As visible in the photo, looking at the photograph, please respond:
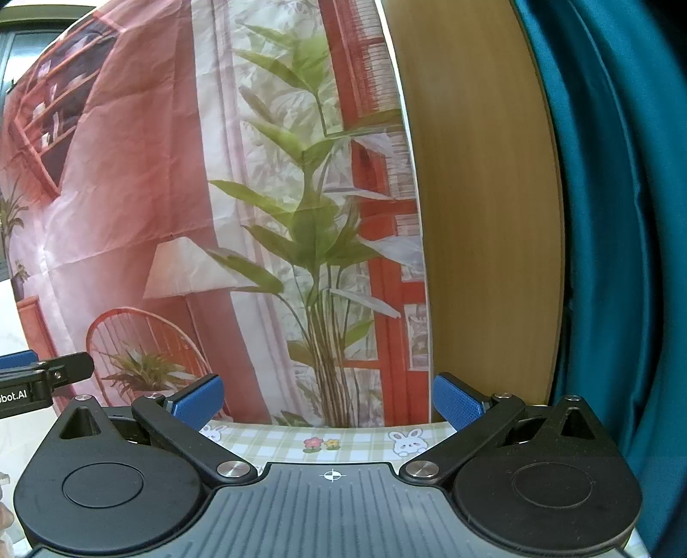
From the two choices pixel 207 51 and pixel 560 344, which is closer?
pixel 207 51

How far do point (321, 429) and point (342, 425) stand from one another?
62mm

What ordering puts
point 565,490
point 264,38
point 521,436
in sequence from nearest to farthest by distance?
point 565,490 < point 521,436 < point 264,38

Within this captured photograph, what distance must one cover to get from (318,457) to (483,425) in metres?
0.60

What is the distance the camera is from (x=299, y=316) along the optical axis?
2.118 ft

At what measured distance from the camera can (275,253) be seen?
0.61m

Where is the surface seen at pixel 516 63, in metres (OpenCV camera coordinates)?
(0.385, -0.484, 0.437)

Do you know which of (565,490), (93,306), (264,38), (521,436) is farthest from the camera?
(93,306)

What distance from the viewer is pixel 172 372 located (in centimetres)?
73.6

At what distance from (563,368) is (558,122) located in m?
0.53

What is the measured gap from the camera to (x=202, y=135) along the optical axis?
54.3cm

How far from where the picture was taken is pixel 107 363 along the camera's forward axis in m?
0.73

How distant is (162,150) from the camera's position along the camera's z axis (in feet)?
1.82

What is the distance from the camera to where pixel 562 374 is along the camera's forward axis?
0.58 metres

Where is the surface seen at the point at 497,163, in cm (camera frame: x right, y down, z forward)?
(32.8, -26.4, 51.9)

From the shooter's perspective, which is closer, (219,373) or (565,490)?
(565,490)

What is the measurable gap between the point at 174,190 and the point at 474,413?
0.66 metres

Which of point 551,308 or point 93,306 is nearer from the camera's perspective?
point 551,308

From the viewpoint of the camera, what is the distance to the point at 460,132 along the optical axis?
1.705ft

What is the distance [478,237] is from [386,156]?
233mm

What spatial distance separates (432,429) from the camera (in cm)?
63.1

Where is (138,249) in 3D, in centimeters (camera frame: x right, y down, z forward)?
(-42.3, -11.2, 61.8)

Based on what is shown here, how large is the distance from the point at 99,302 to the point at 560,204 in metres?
1.08
